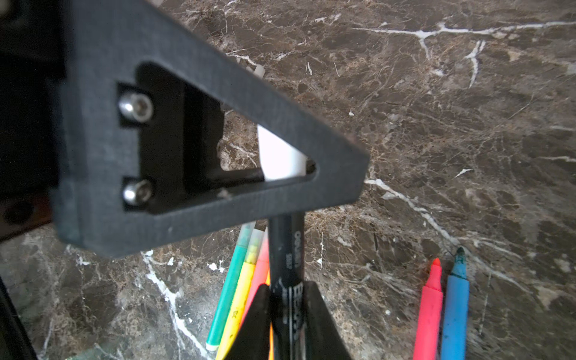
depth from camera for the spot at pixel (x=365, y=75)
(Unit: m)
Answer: 0.283 m.
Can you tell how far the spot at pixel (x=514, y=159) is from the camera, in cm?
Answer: 20.3 cm.
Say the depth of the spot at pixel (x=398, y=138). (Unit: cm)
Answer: 24.1 cm.
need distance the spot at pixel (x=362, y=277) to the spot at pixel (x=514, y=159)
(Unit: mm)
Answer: 190 mm.
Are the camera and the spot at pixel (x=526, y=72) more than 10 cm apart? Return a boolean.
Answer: True
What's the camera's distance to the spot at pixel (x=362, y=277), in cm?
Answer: 20.2 cm.
